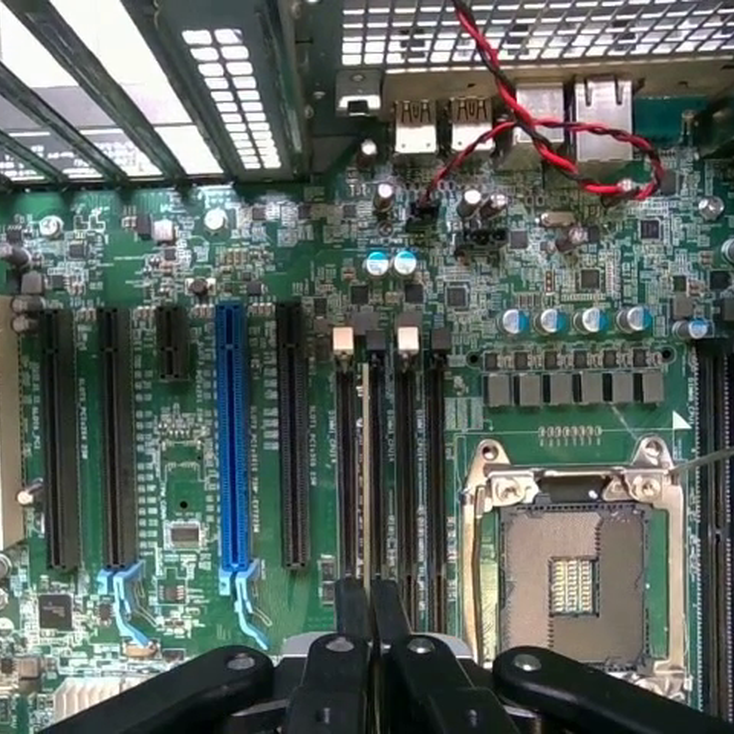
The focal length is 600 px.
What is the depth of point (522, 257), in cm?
20.8
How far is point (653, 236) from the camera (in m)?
0.205
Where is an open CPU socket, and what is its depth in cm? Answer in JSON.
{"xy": [575, 566], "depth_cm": 20.7}
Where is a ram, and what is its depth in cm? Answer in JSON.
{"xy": [363, 445], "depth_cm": 20.8}
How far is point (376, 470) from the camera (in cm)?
20.8
